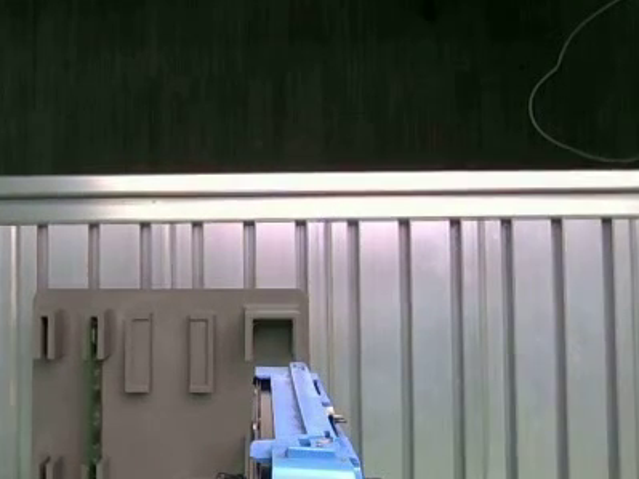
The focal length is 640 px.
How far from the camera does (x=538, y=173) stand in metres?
0.506

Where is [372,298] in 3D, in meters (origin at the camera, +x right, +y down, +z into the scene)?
(0.040, 0.045, 0.493)

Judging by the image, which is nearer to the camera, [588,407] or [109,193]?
[109,193]

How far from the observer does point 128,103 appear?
1.292m

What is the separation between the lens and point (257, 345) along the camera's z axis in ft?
1.544

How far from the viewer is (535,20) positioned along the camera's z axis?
1379 millimetres

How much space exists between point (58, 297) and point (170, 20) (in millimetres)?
989

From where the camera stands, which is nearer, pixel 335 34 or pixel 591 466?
pixel 591 466

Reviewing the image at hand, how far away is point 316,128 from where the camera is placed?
132.9 cm

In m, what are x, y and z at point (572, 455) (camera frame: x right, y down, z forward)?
(0.194, 0.167, 0.507)

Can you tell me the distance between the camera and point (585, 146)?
54.78 inches

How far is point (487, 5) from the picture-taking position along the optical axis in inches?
53.87

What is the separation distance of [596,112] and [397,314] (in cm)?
109.2

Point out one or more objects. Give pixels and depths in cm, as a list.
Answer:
- grey fixture plate [168, 420]: 46.1 cm
- disk [303, 474]: 12.0 cm

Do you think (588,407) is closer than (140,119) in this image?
Yes

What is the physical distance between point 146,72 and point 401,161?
0.564m

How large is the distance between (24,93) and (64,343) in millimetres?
996

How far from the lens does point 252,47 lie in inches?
51.89
